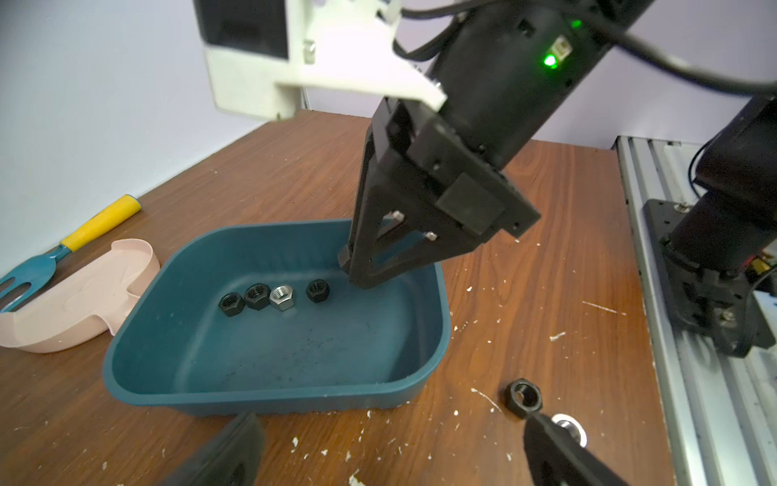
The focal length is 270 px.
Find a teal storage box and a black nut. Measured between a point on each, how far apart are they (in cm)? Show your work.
Teal storage box: at (352, 351), depth ≈ 25.1 cm
Black nut: at (524, 397), depth ≈ 21.9 cm
Offset in the image plane ≈ 14.5 cm
Depth offset = 25.1 - 21.9 = 3.2 cm
Total distance = √(offset in the image plane² + depth offset²) = √(14.5² + 3.2²) = 14.8 cm
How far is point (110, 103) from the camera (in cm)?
42.5
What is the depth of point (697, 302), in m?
0.258
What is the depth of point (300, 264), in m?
0.311
